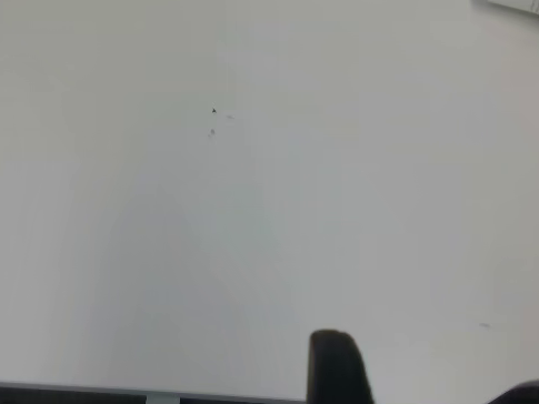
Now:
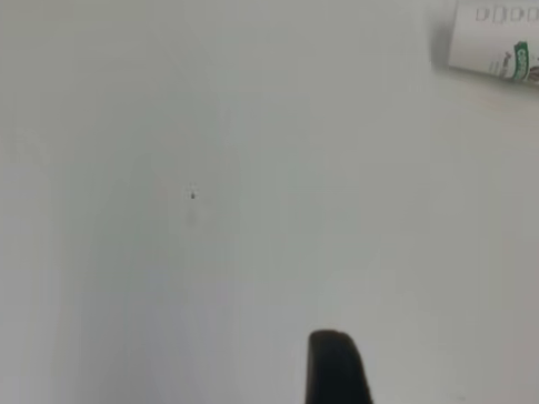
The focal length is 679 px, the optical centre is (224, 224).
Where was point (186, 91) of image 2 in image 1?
[215, 11]
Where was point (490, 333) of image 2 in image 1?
[517, 265]
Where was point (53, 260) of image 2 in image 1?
[66, 163]
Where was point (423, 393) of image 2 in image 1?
[443, 320]
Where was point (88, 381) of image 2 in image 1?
[92, 283]
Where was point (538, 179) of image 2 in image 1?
out of view
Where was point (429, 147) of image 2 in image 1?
[464, 80]
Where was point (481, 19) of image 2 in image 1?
out of view
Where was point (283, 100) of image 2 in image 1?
[315, 26]
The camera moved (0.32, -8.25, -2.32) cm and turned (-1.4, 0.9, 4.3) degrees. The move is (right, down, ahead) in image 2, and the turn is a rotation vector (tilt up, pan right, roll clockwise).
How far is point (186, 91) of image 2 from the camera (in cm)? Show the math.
In image 1: (215, 11)
Lens distortion: small
With the camera's turn undone = (215, 11) rotated by (1.4, -0.9, -4.3) degrees = (188, -6)
Shift in y = -6 - 91 = -97 px
Pixels from centre = -6 - 224 = -230 px
Depth = (focal length * move down - pixels from centre * move ahead) / shift = (679 * (-8.25) - (-230) * (-2.32)) / (-97) = (-5601.75 - 533.6) / (-97) = -6135.35 / (-97) = 63.3 cm
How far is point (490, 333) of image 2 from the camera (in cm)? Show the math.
In image 1: (517, 265)
Lens distortion: small
With the camera's turn undone = (517, 265) rotated by (1.4, -0.9, -4.3) degrees = (506, 227)
Shift in y = 227 - 333 = -106 px
Pixels from centre = 227 - 224 = 3 px
Depth = (focal length * move down - pixels from centre * move ahead) / shift = (679 * (-8.25) - 3 * (-2.32)) / (-106) = (-5601.75 - (-6.96)) / (-106) = -5594.79 / (-106) = 52.8 cm
